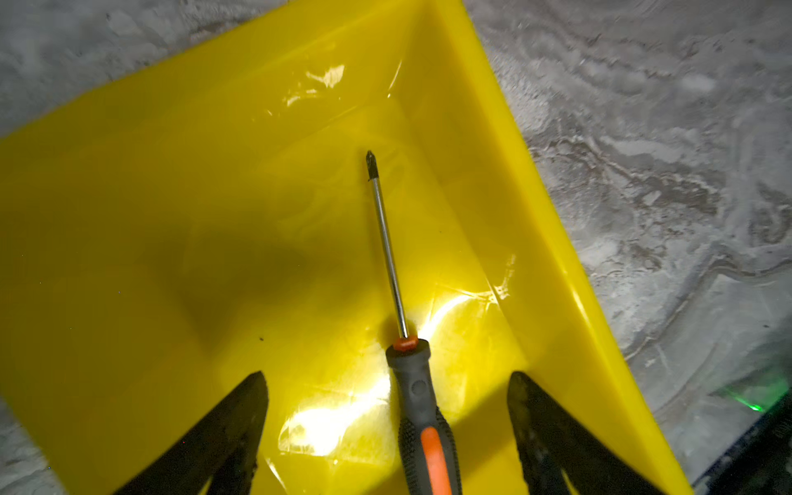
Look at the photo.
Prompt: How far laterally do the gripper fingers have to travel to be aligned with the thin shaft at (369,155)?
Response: 0.4 in left

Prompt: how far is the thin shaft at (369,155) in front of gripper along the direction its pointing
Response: 3.9 in

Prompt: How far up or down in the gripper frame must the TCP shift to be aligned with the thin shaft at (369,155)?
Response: 2.2 in up

